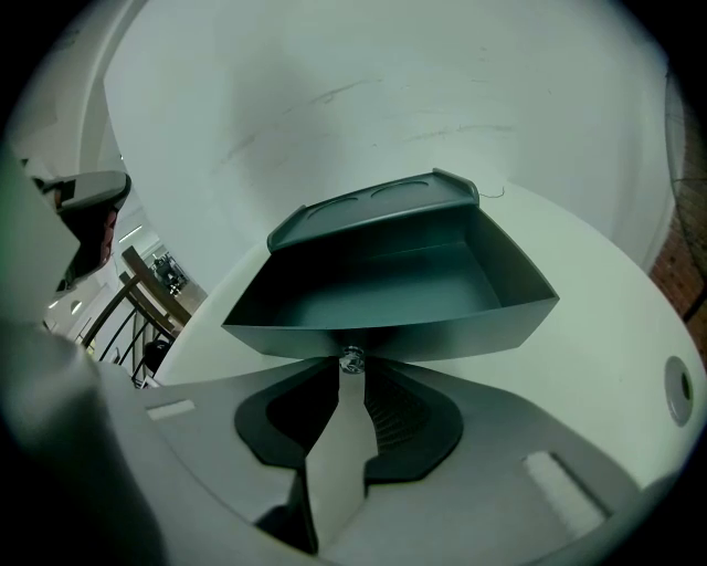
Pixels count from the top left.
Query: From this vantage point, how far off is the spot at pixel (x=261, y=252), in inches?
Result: 17.5 inches, roughly.
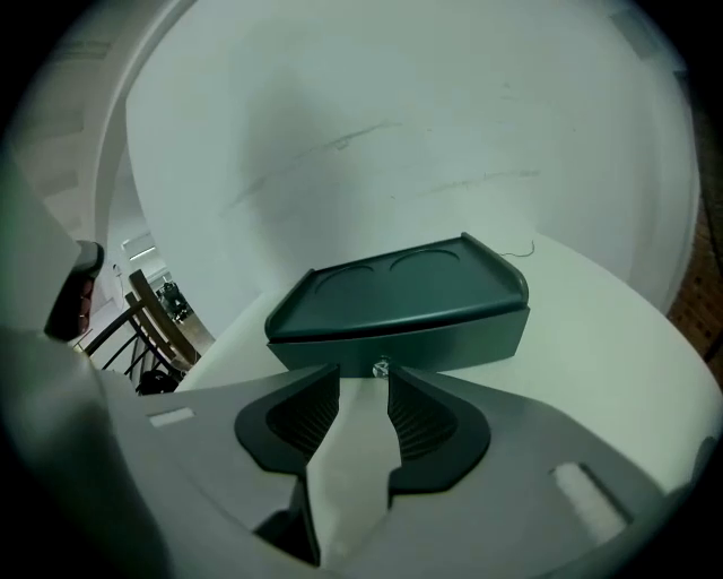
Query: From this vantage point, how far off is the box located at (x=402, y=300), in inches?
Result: 5.9 inches, roughly.
